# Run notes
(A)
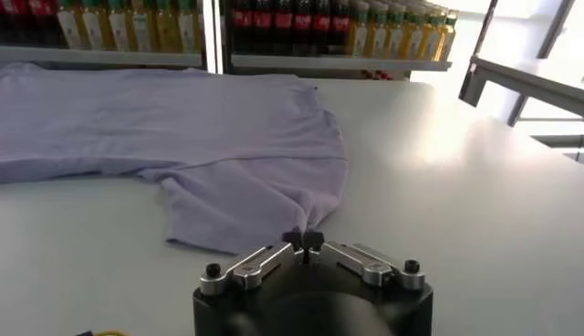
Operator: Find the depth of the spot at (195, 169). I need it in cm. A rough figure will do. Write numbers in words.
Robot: Thirty-one centimetres.
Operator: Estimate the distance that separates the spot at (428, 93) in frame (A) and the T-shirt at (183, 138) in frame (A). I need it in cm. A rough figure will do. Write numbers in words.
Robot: Forty-nine centimetres.
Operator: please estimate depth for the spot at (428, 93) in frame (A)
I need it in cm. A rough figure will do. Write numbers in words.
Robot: Sixty-one centimetres.
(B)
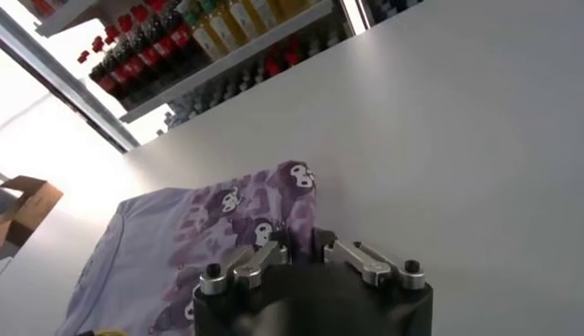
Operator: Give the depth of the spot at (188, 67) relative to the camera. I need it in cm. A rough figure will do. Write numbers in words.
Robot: One hundred five centimetres.
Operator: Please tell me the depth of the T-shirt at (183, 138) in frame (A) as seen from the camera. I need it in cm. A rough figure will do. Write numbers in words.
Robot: Thirty-six centimetres.
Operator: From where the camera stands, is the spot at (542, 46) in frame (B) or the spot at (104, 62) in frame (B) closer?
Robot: The spot at (542, 46) in frame (B).
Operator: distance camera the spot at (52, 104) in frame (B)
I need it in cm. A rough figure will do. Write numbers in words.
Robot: One hundred ninety-two centimetres.
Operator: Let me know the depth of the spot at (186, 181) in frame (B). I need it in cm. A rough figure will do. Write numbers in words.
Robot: Thirty-nine centimetres.
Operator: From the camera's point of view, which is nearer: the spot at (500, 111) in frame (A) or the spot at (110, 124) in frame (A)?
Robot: The spot at (110, 124) in frame (A).
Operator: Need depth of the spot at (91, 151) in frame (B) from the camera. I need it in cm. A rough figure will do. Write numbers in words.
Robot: Two hundred eighteen centimetres.
